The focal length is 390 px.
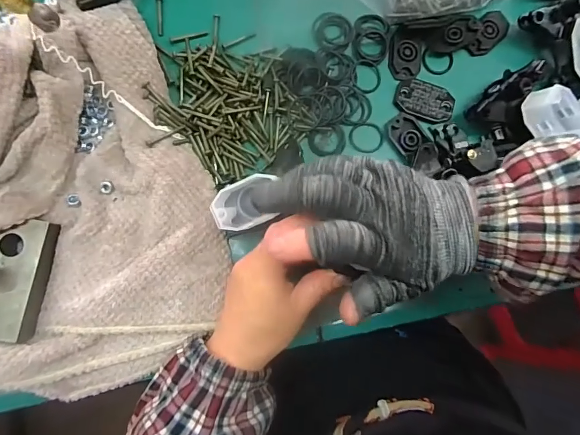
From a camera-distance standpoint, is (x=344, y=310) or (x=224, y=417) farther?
(x=224, y=417)

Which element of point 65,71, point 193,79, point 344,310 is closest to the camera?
point 344,310

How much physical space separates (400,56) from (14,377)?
0.42 metres

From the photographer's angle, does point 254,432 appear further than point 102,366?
No

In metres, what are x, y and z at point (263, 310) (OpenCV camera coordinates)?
(-0.018, 0.063, 0.266)

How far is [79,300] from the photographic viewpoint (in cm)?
31.4

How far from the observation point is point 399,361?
0.55m

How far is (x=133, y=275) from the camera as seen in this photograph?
312mm

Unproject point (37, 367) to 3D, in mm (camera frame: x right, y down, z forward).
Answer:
(-192, 114, 300)

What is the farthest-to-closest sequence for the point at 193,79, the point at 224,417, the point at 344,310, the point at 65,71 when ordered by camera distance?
1. the point at 193,79
2. the point at 65,71
3. the point at 224,417
4. the point at 344,310

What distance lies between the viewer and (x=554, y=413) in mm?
922

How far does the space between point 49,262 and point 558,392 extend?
1072 mm

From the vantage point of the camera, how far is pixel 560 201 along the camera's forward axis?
0.733 ft

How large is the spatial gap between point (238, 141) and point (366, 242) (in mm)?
174

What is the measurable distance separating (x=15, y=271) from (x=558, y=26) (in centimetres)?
51.6

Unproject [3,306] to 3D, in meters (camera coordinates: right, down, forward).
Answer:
(-0.217, 0.068, 0.299)

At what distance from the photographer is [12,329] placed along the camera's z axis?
0.30 metres

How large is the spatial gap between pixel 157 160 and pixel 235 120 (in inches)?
2.96

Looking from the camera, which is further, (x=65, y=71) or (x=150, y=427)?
(x=65, y=71)

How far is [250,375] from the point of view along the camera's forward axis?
283 millimetres

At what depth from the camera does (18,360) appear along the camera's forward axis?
0.960ft

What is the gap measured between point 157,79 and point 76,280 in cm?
17.9

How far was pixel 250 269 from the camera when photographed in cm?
27.2
